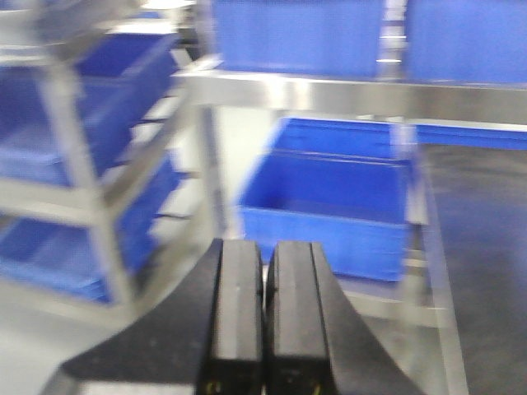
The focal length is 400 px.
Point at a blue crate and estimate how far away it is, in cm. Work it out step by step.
Pixel: (328, 37)
Edges: (216, 38), (379, 38)
Apparent span = 379 − 216 = 163 px
Physical span ≈ 28.4 cm
Depth = focal length × physical span ÷ apparent span = 400 × 28.4 ÷ 163 = 69.7 cm
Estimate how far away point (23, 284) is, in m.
1.235
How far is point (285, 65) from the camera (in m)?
0.736
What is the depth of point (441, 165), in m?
0.642
